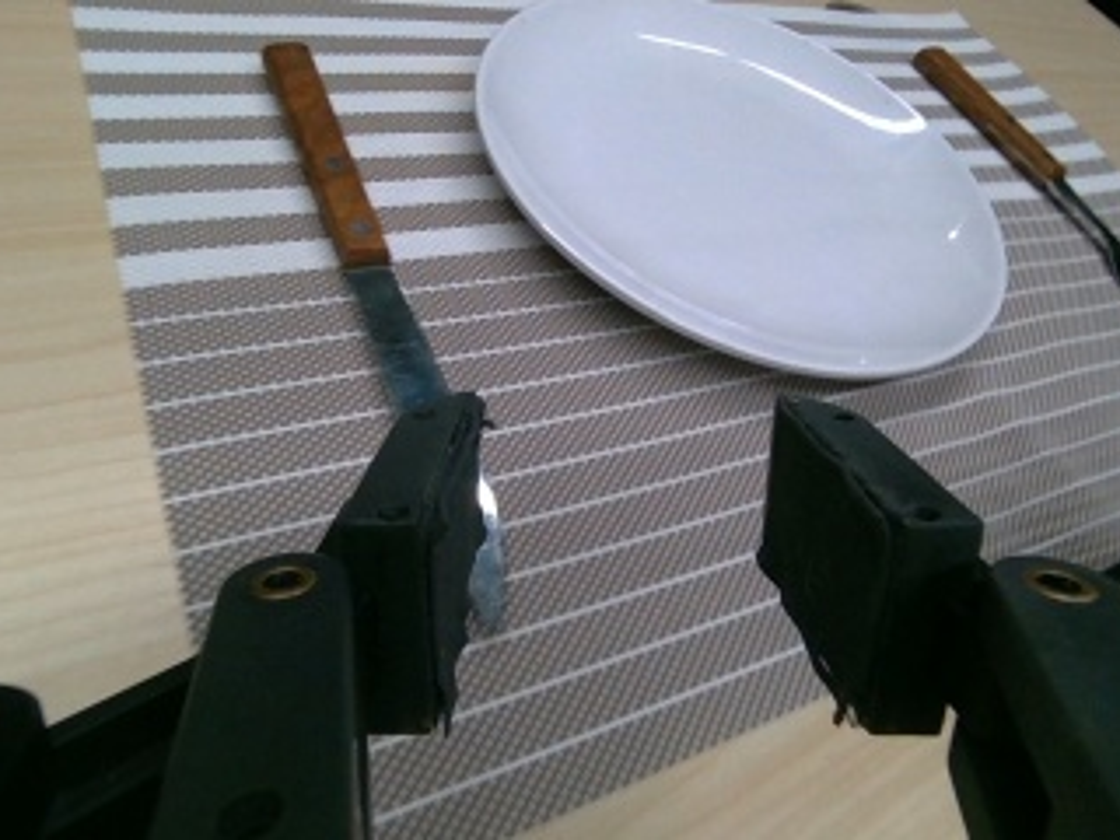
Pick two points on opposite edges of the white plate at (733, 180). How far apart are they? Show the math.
Real span: about 19.6 cm
Opposite edges: (484, 54), (994, 310)
Span in pixels = sqrt((994 - 484)^2 + (310 - 54)^2) = 571 px
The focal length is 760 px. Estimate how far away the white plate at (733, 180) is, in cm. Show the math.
Depth = focal length * real span / span in pixels = 760 * 19.6 / 571 = 26.1 cm
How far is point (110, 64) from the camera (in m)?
0.237
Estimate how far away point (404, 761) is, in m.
0.150
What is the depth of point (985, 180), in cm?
34.1
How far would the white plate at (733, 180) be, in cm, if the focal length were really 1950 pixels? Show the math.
Depth = focal length * real span / span in pixels = 1950 * 19.6 / 571 = 66.9 cm
